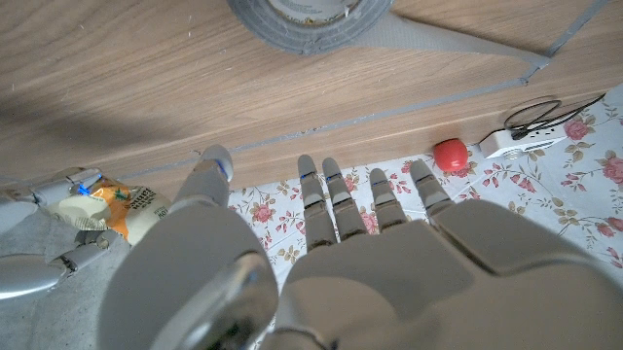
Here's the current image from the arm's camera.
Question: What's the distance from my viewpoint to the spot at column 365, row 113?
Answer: Maybe 0.396 meters.

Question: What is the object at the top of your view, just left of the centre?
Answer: A roll of grey tape

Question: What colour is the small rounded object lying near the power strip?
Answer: Red

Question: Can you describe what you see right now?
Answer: I see a metallic robot hand over a floral-patterned cloth beside a wooden surface with a roll of grey tape on it, with a small red object and a white power strip to the right and another robot hand holding a crinkled packet on the left.

